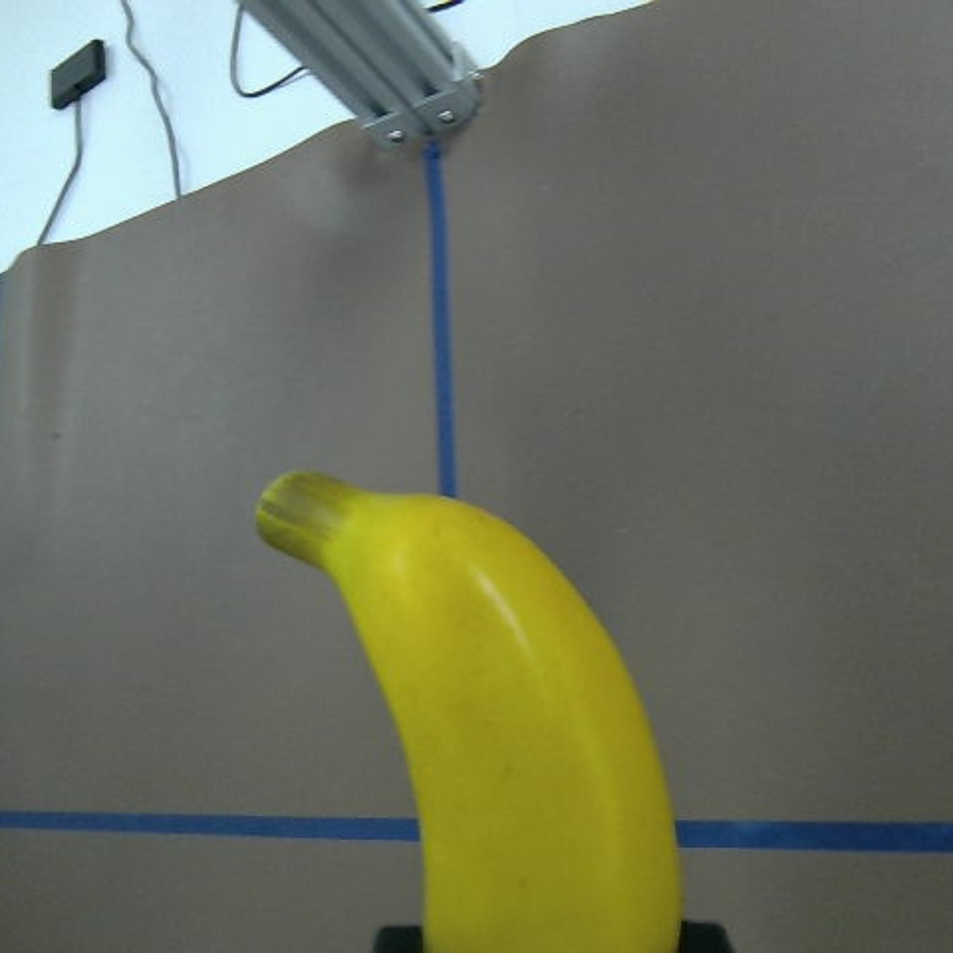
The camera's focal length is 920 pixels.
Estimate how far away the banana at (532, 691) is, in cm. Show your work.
Physical size: about 3.7 cm
Edge pixels: (403, 743), (621, 657)
Apparent size = sqrt((621 - 403)^2 + (743 - 657)^2) = 234 px
Depth = focal length * physical size / apparent size = 920 * 3.7 / 234 = 14.5 cm
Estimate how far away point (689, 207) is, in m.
0.436
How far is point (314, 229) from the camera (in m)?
0.569
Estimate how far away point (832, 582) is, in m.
0.360
